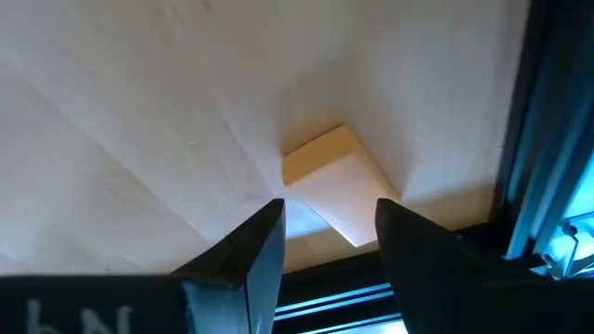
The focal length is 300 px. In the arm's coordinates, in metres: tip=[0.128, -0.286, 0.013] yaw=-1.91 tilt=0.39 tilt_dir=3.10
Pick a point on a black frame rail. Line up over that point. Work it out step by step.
Black frame rail: at (548, 121)
Going straight down, the gripper lands at: (319, 200)
Gap right in the image ≈ 0.079 m
Gap up in the image ≈ 0.030 m
Image right, in the arm's axes = (cos(yaw), sin(yaw)) = (cos(-1.91), sin(-1.91)) = (-0.333, -0.943)
Image up, in the arm's axes = (-sin(yaw), cos(yaw)) = (0.943, -0.333)
Move = gap right × image right + gap up × image up = 0.079 × (-0.333, -0.943) + 0.030 × (0.943, -0.333) = (0.002, -0.084) m
Goal = tip + move = (0.128, -0.286) + (0.002, -0.084) = (0.130, -0.370) m
Length of the move = √(0.002² + (-0.084)²) = 0.084 m
Lined up already (within 0.02 m)? 0.084 ≥ 0.02, so no
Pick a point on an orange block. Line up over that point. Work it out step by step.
Orange block: at (327, 176)
Going straight down, the gripper lands at: (319, 200)
Gap right in the image ≈ 0.002 m
Gap up in the image ≈ 0.011 m
Image right, in the arm's axes = (cos(yaw), sin(yaw)) = (cos(-1.91), sin(-1.91)) = (-0.333, -0.943)
Image up, in the arm's axes = (-sin(yaw), cos(yaw)) = (0.943, -0.333)
Move = gap right × image right + gap up × image up = 0.002 × (-0.333, -0.943) + 0.011 × (0.943, -0.333) = (0.010, -0.006) m
Goal = tip + move = (0.128, -0.286) + (0.010, -0.006) = (0.138, -0.292) m
Length of the move = √(0.010² + (-0.006)²) = 0.012 m
Lined up already (within 0.02 m)? 0.012 < 0.02, so yes
